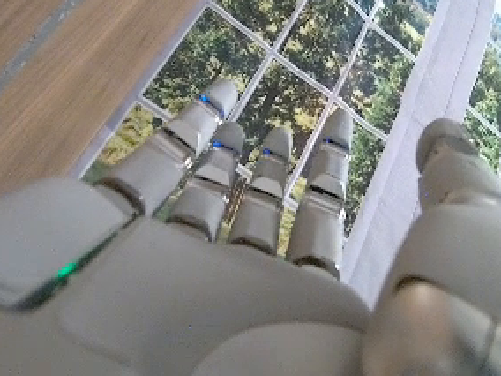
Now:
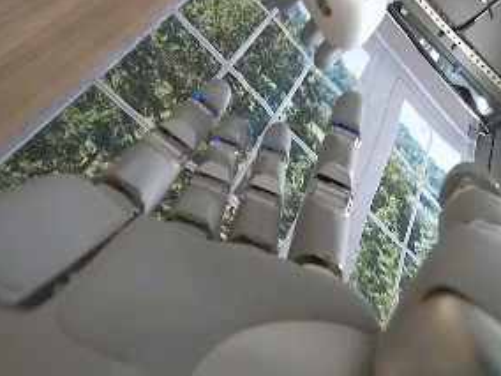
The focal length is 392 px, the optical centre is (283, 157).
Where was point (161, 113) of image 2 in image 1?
[267, 28]
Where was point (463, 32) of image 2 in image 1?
out of view
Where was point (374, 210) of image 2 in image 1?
[473, 105]
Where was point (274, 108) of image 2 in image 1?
[367, 11]
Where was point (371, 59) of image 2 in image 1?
out of view
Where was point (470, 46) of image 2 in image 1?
out of view
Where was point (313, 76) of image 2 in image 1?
out of view
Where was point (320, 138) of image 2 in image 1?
[414, 37]
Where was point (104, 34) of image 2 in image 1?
out of view
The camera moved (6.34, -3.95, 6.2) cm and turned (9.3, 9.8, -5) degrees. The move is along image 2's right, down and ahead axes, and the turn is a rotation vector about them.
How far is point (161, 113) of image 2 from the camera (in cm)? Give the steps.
Match in image 1: (267, 28)
Lens distortion: small, but non-square pixels can throw off triangulation
Estimated depth ≈ 62.9 cm
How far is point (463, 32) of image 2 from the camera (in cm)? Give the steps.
Match in image 1: out of view, so can't triangulate
Estimated depth ≈ 211.9 cm
